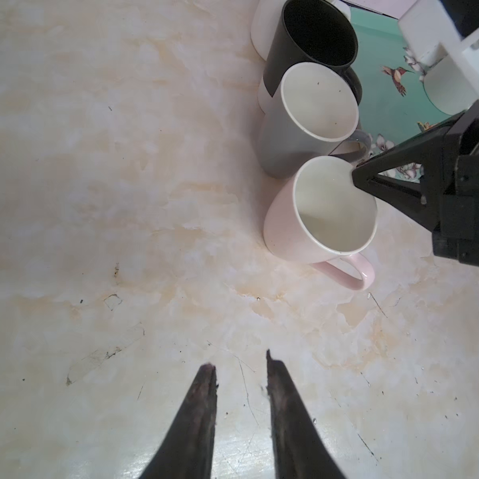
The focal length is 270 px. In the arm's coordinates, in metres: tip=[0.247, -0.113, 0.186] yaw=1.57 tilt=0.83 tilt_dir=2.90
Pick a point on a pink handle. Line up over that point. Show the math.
Pink handle: at (356, 260)
Spot straight below the gripper: (189, 348)
Gap right in the image ≈ 0.127 m
Gap up in the image ≈ 0.067 m
Image right, in the arm's axes = (cos(yaw), sin(yaw)) = (cos(1.57), sin(1.57)) = (0.001, 1.000)
Image up, in the arm's axes = (-sin(yaw), cos(yaw)) = (-1.000, 0.001)
Move = gap right × image right + gap up × image up = 0.127 × (0.001, 1.000) + 0.067 × (-1.000, 0.001) = (-0.067, 0.127) m
New position = tip + move = (0.247, -0.113) + (-0.067, 0.127) = (0.180, 0.014) m
Length of the move = √((-0.067)² + 0.127²) = 0.144 m
Already lined up (within 0.02 m)? 0.144 ≥ 0.02, so no
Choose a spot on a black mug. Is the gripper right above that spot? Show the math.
Black mug: at (313, 37)
Spot straight below the gripper: (189, 348)
Gap right in the image ≈ 0.116 m
Gap up in the image ≈ 0.314 m
Image right, in the arm's axes = (cos(yaw), sin(yaw)) = (cos(1.57), sin(1.57)) = (0.001, 1.000)
Image up, in the arm's axes = (-sin(yaw), cos(yaw)) = (-1.000, 0.001)
Move = gap right × image right + gap up × image up = 0.116 × (0.001, 1.000) + 0.314 × (-1.000, 0.001) = (-0.314, 0.116) m
New position = tip + move = (0.247, -0.113) + (-0.314, 0.116) = (-0.067, 0.003) m
Length of the move = √((-0.314)² + 0.116²) = 0.335 m
Lined up (within 0.02 m)? 0.335 ≥ 0.02, so no
